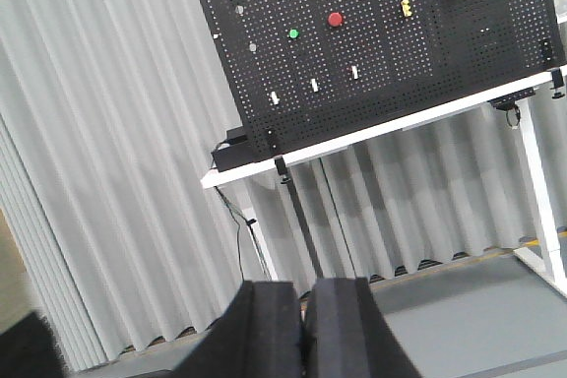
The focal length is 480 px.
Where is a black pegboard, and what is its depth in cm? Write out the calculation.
Position in the image: (443, 42)
Opposite edges: (223, 70), (557, 25)
Size in pixels = sqrt((557 - 223)^2 + (70 - 25)^2) = 337 px
Physical size: about 97.9 cm
Depth = focal length * physical size / size in pixels = 480 * 97.9 / 337 = 139.4 cm
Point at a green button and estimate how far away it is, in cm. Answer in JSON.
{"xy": [293, 32], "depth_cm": 141.1}
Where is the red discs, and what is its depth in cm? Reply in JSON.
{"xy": [335, 20], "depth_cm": 139.8}
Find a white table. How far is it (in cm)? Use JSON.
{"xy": [394, 125], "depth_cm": 144.2}
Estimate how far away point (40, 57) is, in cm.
205.8
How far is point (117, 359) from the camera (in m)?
2.34
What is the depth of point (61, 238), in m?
2.17
